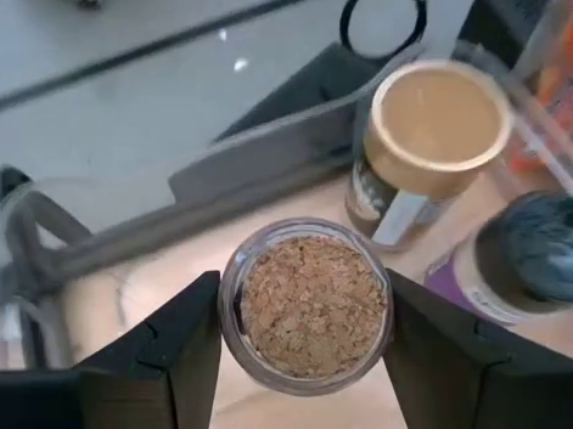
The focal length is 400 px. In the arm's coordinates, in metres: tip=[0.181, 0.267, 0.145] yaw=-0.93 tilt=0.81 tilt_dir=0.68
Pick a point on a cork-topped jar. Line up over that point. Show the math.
Cork-topped jar: at (310, 305)
Going straight down, the gripper lands at: (293, 282)
Offset right in the picture: about 0.002 m
Offset up in the picture: about -0.012 m
Picture right, in the arm's axes = (cos(yaw), sin(yaw)) = (cos(-0.93), sin(-0.93)) = (0.598, -0.802)
Picture up, in the arm's axes = (-sin(yaw), cos(yaw)) = (0.802, 0.598)
Move = offset right * picture right + offset up * picture up = 0.002 * (0.598, -0.802) + (-0.012) * (0.802, 0.598) = (-0.008, -0.009) m
Target = tip + move = (0.181, 0.267) + (-0.008, -0.009) = (0.173, 0.258) m
Length of the move = sqrt((-0.008)^2 + (-0.009)^2) = 0.012 m
Lined up before the move (within 0.02 m)? 0.012 < 0.02, so yes
